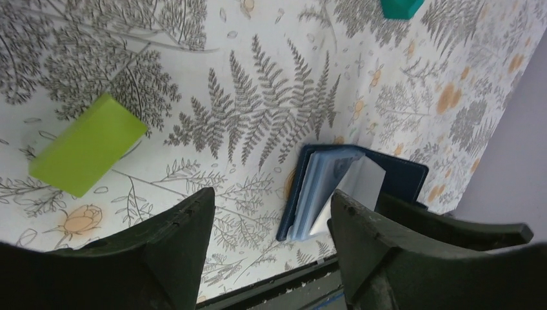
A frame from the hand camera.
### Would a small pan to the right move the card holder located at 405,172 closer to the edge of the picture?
no

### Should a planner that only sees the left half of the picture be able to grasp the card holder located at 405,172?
no

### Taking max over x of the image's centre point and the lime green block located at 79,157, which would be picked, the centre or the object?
the centre

